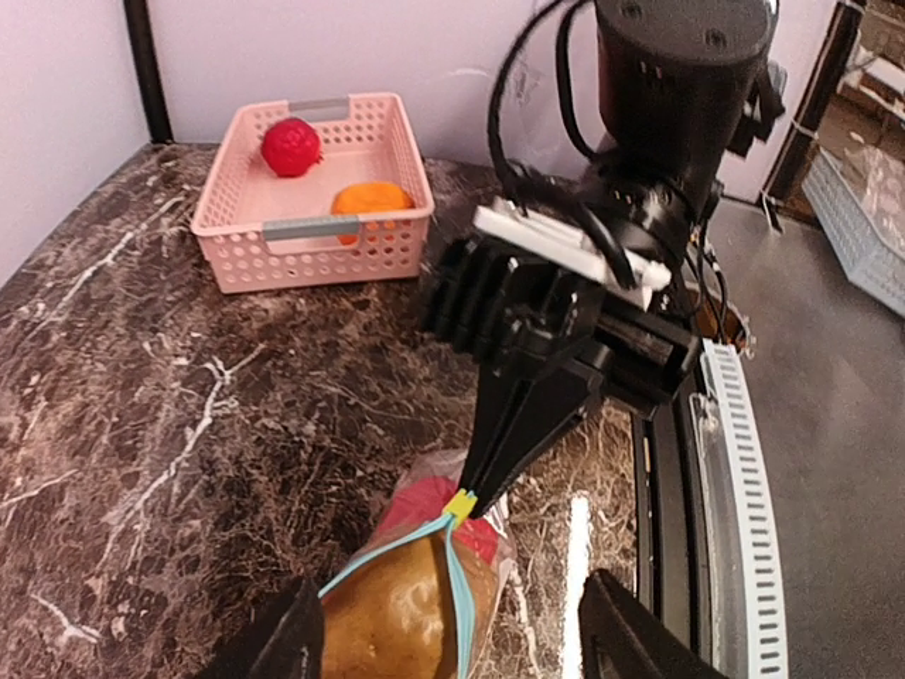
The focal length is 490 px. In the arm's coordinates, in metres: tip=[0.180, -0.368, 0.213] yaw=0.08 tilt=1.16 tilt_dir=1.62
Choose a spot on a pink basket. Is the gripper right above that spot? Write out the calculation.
Pink basket: at (269, 234)
Spot straight below the gripper: (436, 638)
Offset right in the picture: about -0.133 m
Offset up in the picture: about 0.291 m
Picture right, in the arm's axes = (cos(yaw), sin(yaw)) = (cos(0.08), sin(0.08)) = (0.997, 0.080)
Picture up, in the arm's axes = (-sin(yaw), cos(yaw)) = (-0.080, 0.997)
Move = offset right * picture right + offset up * picture up = -0.133 * (0.997, 0.080) + 0.291 * (-0.080, 0.997) = (-0.156, 0.279) m
Goal = tip + move = (0.180, -0.368) + (-0.156, 0.279) = (0.024, -0.089) m
Distance to move = sqrt((-0.156)^2 + 0.279^2) = 0.320 m
Lined up (within 0.02 m)? 0.320 >= 0.02, so no
